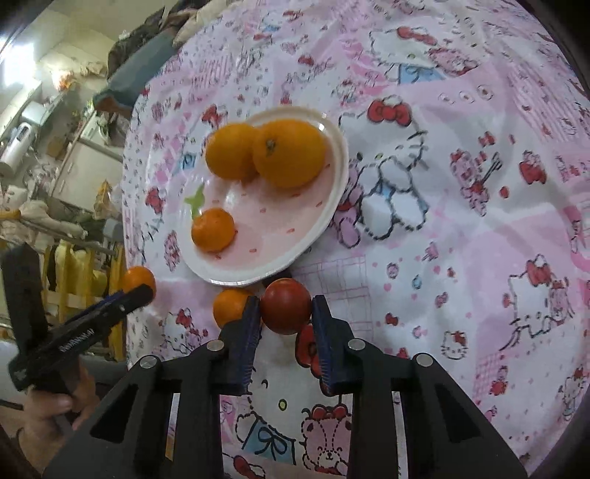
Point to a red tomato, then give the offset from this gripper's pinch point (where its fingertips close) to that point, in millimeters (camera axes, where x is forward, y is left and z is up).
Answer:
(286, 310), offset (-13, 1, 2)

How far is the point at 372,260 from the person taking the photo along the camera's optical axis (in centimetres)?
14.5

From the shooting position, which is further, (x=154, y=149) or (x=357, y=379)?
(x=154, y=149)

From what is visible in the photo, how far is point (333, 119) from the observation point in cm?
19.8

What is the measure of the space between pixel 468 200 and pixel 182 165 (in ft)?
1.116

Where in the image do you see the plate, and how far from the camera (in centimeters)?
(331, 206), 15.3 centimeters

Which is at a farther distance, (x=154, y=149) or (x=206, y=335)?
(x=154, y=149)

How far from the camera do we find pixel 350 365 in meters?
0.070

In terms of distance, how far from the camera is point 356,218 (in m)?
0.159

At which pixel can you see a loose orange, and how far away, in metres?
(231, 307), 0.168 metres

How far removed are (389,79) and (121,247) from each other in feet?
5.254

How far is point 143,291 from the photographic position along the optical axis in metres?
0.183

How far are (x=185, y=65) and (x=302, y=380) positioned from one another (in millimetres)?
628

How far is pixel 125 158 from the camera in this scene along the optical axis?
38.3cm

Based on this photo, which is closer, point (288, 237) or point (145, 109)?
point (288, 237)

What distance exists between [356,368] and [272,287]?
6.8 centimetres

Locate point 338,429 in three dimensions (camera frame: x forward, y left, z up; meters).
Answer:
(0.116, -0.037, -0.127)

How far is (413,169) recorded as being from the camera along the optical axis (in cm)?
14.2

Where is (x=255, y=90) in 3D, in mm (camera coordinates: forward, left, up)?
(264, 42, 218)

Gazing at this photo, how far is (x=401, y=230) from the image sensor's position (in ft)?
0.455
